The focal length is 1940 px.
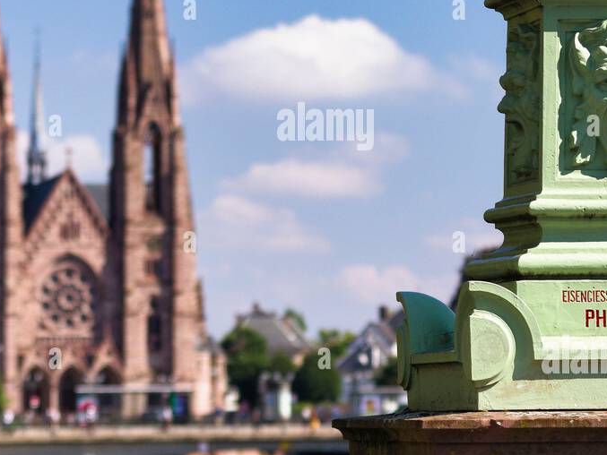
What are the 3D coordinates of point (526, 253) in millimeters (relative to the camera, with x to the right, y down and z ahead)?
(763, 90, 6615)

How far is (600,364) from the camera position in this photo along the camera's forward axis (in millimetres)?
6475

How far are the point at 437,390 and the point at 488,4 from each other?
143 centimetres

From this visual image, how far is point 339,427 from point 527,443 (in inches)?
60.7

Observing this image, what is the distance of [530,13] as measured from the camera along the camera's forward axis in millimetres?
6842

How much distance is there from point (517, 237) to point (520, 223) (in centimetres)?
9

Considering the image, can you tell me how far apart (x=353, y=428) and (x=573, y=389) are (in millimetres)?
1157

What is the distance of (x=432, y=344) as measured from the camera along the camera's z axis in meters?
7.15

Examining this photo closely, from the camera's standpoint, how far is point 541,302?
6592mm

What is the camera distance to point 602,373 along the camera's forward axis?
6.46 metres

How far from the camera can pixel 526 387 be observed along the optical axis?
642cm

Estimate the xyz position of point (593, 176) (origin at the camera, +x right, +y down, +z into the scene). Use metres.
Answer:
(1.01, -0.18, 6.72)

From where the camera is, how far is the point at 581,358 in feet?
21.1

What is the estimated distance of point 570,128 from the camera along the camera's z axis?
6.73 m

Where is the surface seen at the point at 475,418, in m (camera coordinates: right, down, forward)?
(0.55, 0.61, 6.17)

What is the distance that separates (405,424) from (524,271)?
2.20ft

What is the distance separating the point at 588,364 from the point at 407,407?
1.11m

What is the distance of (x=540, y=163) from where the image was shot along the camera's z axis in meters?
6.71
